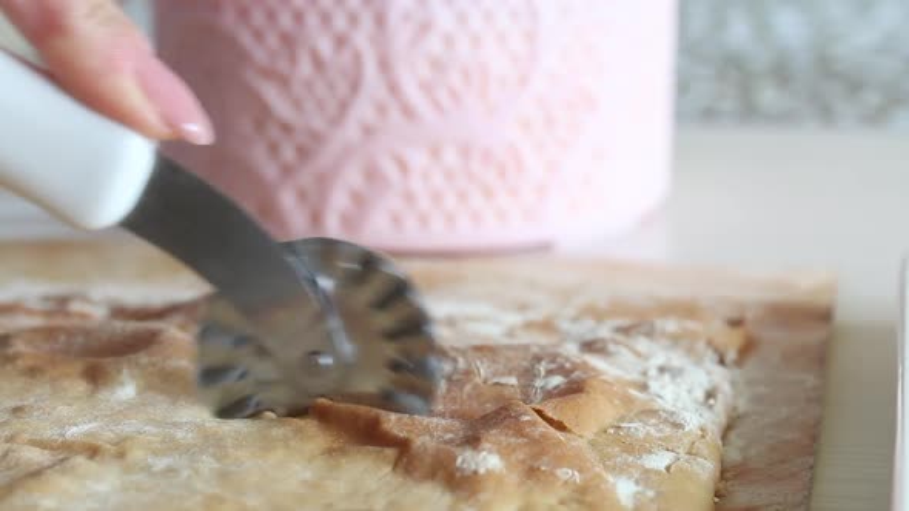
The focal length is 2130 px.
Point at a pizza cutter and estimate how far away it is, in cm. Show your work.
Pixel: (362, 319)
Endpoints: (199, 371), (427, 319)
Apparent size = √((427 − 199)² + (371 − 319)²) = 234 px
Real size ≈ 3.8 cm
Distance = focal length × real size ÷ apparent size = 2130 × 3.8 ÷ 234 = 34.6 cm
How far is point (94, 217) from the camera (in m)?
0.328
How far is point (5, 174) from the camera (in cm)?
32.7
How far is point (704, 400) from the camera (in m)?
0.367
